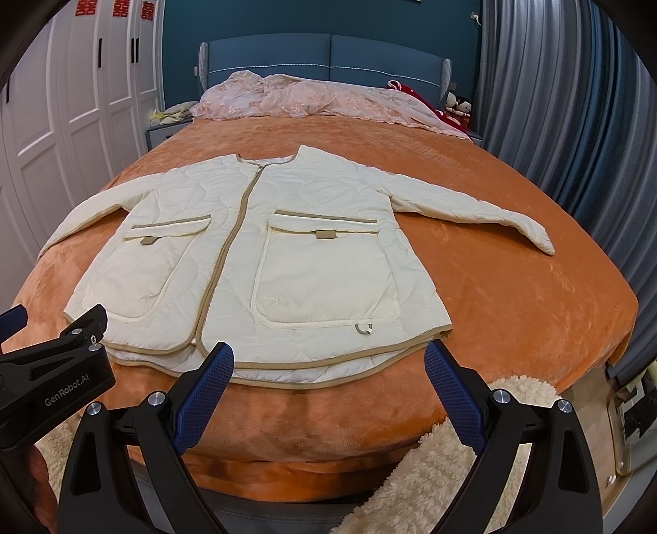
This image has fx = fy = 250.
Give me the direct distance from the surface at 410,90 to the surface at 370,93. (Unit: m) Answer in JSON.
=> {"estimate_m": 0.42}
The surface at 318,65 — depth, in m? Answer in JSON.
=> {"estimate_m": 1.31}
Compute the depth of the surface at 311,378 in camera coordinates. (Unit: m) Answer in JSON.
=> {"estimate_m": 0.20}
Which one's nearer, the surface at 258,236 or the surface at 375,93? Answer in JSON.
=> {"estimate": "surface at 258,236"}
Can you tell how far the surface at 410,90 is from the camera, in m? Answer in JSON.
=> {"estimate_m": 1.38}
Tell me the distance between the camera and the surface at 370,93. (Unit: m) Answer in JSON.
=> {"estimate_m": 1.23}
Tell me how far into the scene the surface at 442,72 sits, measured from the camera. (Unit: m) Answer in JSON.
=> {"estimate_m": 1.35}
